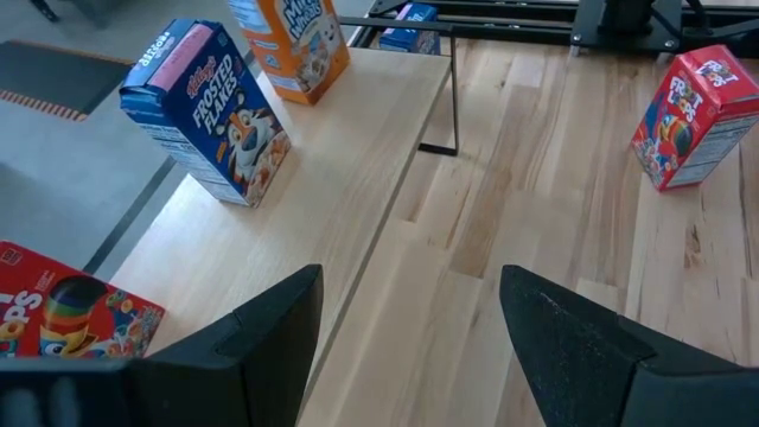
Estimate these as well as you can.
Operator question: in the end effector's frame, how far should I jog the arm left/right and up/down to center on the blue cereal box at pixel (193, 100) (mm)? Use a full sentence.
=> To line the gripper up with the blue cereal box at pixel (193, 100) in its own frame, it should move 127 mm left and 42 mm up.
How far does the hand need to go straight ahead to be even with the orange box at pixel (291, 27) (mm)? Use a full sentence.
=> In the gripper's forward direction, the gap from the tips to the orange box at pixel (291, 27) measures 247 mm.
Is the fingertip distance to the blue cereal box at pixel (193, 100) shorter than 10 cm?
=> no
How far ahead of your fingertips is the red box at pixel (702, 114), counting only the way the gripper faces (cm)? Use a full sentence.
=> Counting only the direction the gripper points, the red box at pixel (702, 114) is ahead of the jaw tips by 24.5 cm.
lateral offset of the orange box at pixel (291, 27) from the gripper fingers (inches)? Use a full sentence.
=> Lining my fingers up with the orange box at pixel (291, 27) takes a sideways move of 3.3 in left.
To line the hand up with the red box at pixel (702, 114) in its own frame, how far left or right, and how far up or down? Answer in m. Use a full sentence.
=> The in-plane displacement from the gripper axis to the red box at pixel (702, 114) amounts to 0.267 m right and 0.026 m up.
